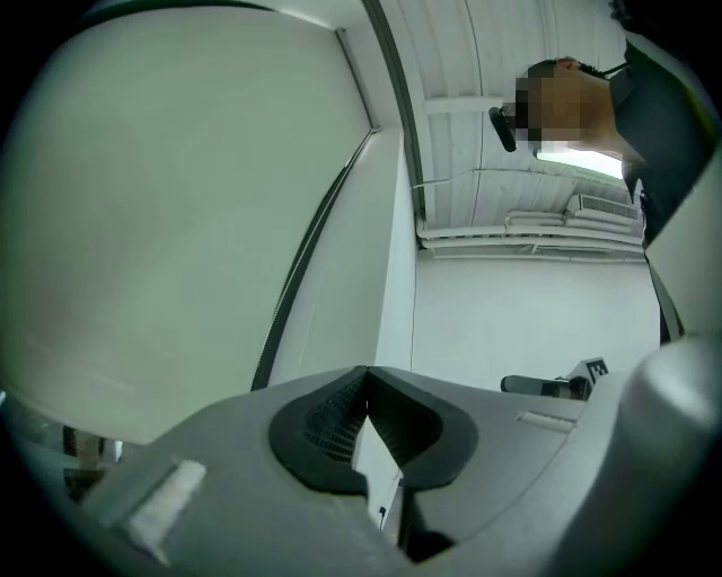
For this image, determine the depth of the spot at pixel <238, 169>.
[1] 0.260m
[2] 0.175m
1
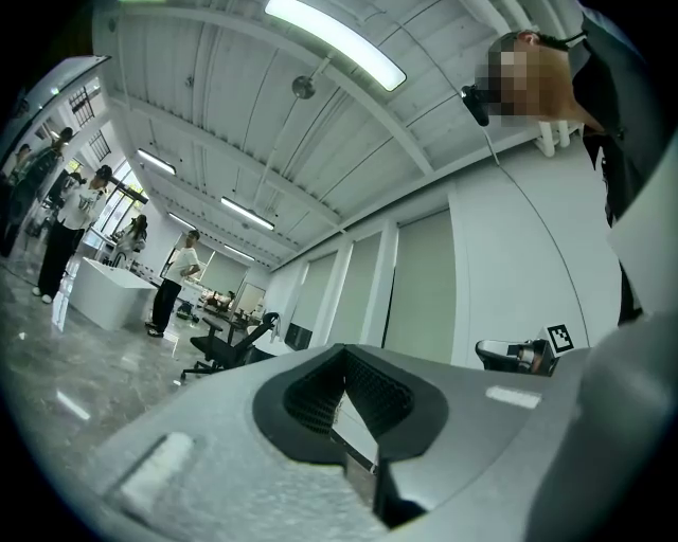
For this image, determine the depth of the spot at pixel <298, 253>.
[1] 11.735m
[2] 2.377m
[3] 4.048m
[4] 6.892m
3
